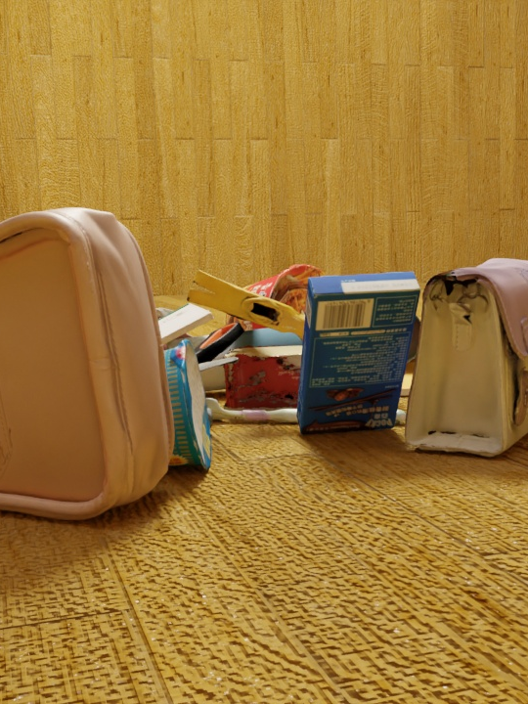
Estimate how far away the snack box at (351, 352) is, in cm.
73.5
